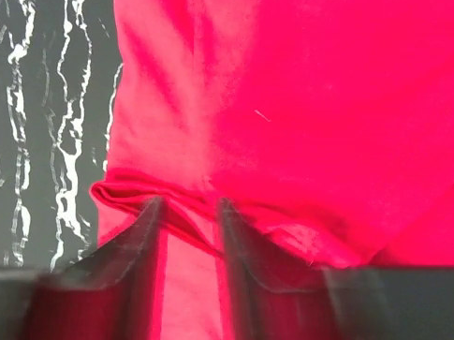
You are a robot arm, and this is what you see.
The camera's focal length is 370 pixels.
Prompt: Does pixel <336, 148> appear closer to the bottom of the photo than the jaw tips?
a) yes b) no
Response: b

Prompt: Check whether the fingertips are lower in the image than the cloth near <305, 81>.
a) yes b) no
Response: a

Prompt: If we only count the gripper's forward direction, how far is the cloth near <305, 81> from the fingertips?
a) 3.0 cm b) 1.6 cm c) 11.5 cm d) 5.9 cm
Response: d

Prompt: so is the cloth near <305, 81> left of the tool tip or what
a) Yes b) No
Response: b

